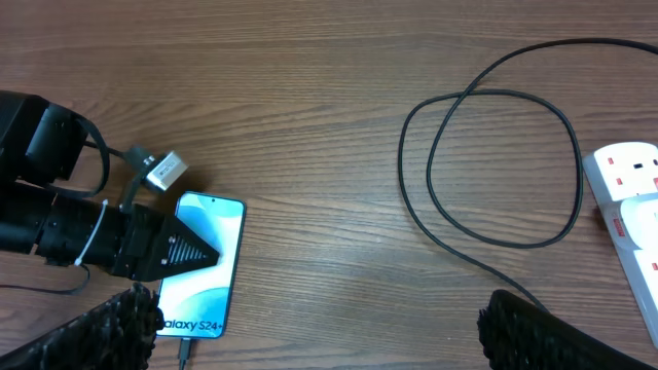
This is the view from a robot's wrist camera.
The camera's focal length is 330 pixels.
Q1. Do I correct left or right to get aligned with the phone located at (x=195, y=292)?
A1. Left

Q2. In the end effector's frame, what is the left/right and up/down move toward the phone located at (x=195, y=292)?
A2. Left: 15 cm / down: 20 cm

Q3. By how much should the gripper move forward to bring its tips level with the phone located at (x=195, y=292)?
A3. 22 cm

